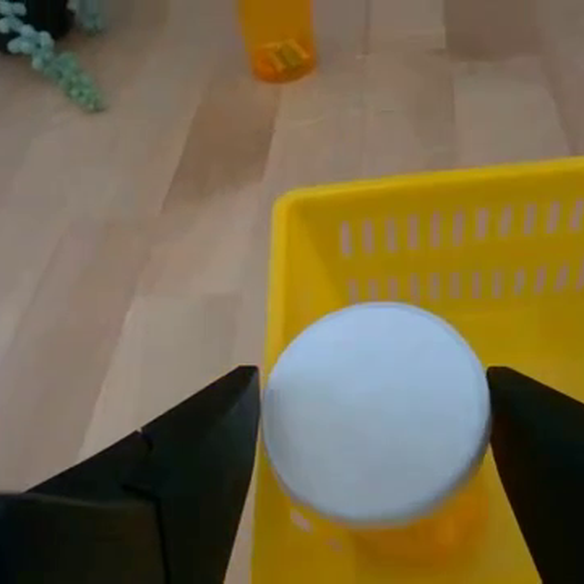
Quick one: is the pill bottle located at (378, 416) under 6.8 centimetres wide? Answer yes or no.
yes
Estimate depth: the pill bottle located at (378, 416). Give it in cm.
~9.5 centimetres
